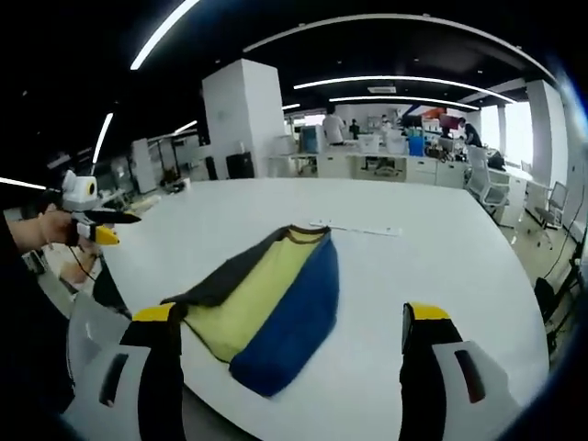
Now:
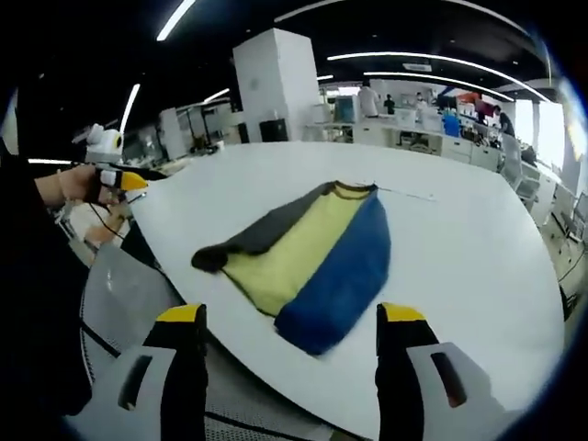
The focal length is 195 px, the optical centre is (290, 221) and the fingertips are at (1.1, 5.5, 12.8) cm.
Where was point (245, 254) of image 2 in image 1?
[203, 306]
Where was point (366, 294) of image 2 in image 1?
[312, 340]
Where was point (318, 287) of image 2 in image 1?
[267, 336]
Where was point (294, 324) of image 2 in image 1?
[246, 370]
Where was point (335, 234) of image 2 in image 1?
[286, 283]
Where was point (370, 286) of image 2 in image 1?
[317, 332]
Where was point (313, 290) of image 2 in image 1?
[263, 340]
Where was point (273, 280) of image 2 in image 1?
[227, 331]
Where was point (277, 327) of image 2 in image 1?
[232, 372]
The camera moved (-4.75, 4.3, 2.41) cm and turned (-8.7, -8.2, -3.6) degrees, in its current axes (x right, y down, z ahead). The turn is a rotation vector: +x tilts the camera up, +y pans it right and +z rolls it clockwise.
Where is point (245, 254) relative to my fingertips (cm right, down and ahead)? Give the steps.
In image 1: (203, 306)
Lens distortion: too large to triangulate
Estimated depth: about 37.5 cm
Right of the camera: about -8.8 cm
Down from the camera: about 6.4 cm
From the fingertips = (right, down, depth) - fingertips = (-8.8, 6.4, 37.5) - (1.1, 5.5, 12.8) = (-9.9, 0.9, 24.7) cm
Between the fingers? no
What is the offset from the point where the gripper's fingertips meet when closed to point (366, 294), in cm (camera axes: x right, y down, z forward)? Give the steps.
In image 1: (312, 340)
Lens distortion: too large to triangulate
Estimated depth: about 25.4 cm
Right of the camera: about 11.0 cm
Down from the camera: about 10.6 cm
From the fingertips = (right, down, depth) - fingertips = (11.0, 10.6, 25.4) - (1.1, 5.5, 12.8) = (9.9, 5.1, 12.6) cm
Between the fingers? no
